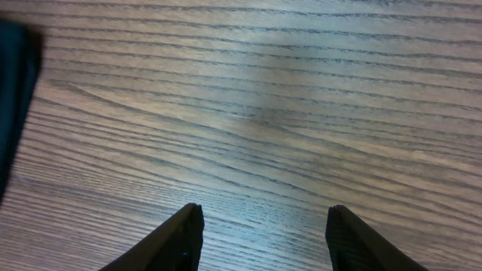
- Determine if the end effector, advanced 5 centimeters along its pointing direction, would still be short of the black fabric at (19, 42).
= yes
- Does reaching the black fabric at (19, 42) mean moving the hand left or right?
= left
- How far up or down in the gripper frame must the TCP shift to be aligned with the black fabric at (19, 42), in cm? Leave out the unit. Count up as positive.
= 4
